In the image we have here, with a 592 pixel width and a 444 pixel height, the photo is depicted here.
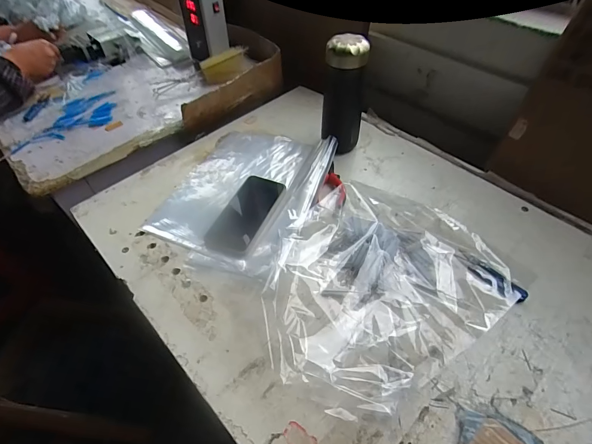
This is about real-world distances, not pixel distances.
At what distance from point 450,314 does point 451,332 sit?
0.024 meters

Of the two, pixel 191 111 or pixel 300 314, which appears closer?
pixel 300 314

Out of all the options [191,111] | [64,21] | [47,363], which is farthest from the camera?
[64,21]

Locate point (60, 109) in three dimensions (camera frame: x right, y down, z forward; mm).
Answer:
(-563, -268, 793)

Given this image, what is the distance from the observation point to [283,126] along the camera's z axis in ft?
2.519

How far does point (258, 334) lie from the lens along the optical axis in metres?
0.440

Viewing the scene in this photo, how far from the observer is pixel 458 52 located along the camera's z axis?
27.34 inches

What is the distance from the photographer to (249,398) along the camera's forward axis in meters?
0.401

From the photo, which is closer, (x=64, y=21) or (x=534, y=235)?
(x=534, y=235)

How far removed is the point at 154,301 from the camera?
1.582 feet

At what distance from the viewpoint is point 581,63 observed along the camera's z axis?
21.54 inches

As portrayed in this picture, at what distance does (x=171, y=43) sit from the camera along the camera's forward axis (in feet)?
3.128

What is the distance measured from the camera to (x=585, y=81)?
551 mm

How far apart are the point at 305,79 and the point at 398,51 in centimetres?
23.4

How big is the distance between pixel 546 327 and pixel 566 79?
15.72 inches

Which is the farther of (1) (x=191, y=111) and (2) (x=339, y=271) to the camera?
(1) (x=191, y=111)

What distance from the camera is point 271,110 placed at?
2.703 ft

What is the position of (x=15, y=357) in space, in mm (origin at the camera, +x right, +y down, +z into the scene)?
(-771, 372, 907)

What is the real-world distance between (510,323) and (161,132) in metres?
0.700

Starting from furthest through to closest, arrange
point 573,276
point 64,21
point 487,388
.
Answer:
point 64,21, point 573,276, point 487,388

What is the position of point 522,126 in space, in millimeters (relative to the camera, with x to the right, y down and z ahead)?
(394, -167, 611)

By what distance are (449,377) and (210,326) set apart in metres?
0.306

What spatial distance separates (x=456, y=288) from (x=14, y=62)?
3.501 feet
